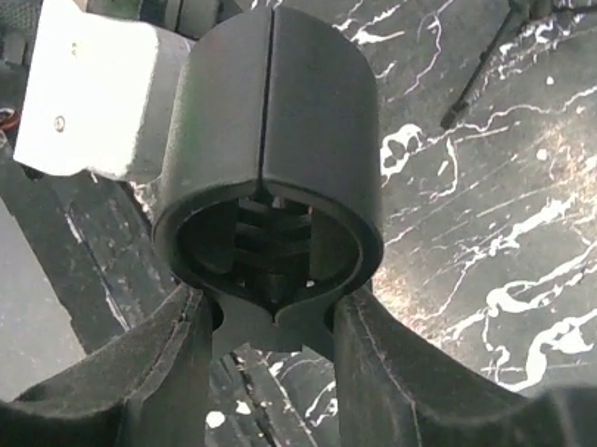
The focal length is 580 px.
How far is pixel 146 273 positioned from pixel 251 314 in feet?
1.281

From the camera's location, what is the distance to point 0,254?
0.571 metres

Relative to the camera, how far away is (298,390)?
45.5 cm

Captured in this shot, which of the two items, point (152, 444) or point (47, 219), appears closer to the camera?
point (152, 444)

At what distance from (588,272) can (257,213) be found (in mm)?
315

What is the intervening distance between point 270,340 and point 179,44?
0.082m

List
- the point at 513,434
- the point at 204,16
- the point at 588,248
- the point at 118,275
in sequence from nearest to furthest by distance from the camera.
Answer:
the point at 513,434
the point at 204,16
the point at 588,248
the point at 118,275

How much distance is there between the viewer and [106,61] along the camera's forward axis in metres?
0.146

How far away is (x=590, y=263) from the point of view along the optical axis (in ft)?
1.241

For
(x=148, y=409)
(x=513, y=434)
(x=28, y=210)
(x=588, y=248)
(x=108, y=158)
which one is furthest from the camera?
(x=28, y=210)

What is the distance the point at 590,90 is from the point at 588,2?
5.8 centimetres

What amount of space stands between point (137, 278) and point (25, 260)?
0.133 meters

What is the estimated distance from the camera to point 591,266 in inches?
14.88

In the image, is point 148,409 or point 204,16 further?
point 204,16

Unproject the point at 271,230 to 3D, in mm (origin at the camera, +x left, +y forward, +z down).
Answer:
(6, 137, 2)

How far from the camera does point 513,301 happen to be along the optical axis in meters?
0.396

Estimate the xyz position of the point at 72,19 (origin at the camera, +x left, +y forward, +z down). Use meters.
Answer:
(0.060, 0.150, -0.054)

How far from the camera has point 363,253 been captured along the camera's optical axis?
11.8cm

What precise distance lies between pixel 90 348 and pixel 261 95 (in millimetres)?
483

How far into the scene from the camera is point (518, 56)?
1.283 feet

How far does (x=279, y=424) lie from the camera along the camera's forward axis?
0.466 m

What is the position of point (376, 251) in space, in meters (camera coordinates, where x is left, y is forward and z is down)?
(-0.016, 0.117, 0.006)

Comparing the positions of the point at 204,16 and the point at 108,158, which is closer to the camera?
the point at 108,158
